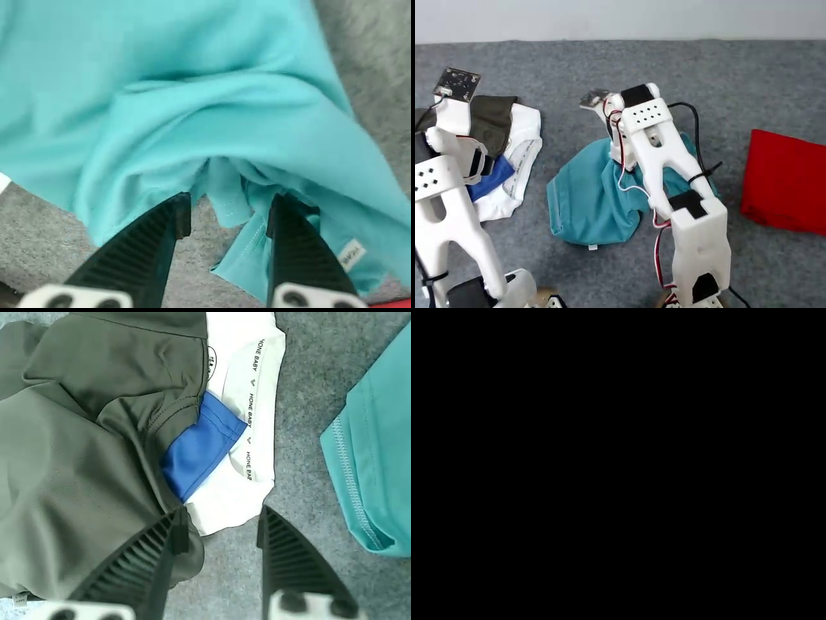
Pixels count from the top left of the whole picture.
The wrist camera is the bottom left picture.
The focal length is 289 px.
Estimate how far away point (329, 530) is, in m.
0.248
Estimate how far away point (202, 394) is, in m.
0.244
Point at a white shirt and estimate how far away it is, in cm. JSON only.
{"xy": [250, 408], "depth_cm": 24.3}
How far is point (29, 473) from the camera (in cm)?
20.7
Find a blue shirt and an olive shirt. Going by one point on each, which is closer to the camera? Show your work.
Blue shirt: pixel (199, 447), depth: about 24.4 cm
Olive shirt: pixel (71, 460), depth: about 20.4 cm
Depths: 20.4 < 24.4
Closer: olive shirt
